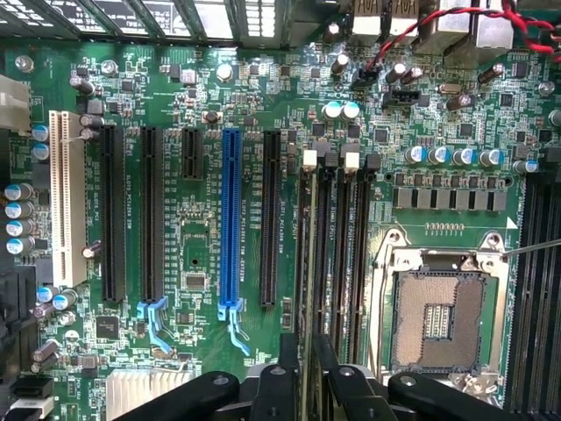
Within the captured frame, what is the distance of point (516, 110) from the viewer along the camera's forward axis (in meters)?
0.19

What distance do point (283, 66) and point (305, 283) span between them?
0.12 meters

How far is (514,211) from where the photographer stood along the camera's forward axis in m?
0.19

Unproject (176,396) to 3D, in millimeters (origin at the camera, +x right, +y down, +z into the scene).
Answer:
(-26, 46, 86)

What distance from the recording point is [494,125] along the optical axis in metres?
0.19

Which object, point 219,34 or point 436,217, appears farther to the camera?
point 436,217

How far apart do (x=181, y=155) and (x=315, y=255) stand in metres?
0.09

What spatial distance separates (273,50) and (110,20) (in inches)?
3.05

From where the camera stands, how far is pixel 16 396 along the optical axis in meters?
0.19

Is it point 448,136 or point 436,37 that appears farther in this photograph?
point 448,136

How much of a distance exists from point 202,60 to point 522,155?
0.592 ft

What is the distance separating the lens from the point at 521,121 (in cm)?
18.7

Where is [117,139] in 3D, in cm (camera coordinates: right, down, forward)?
(-8.3, -3.8, 17.5)

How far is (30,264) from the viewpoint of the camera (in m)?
0.18

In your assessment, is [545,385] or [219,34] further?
[545,385]

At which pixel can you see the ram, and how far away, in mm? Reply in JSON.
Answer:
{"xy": [306, 290], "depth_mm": 190}

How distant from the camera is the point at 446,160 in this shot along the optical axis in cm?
18.1

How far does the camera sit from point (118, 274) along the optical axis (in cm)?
18.3
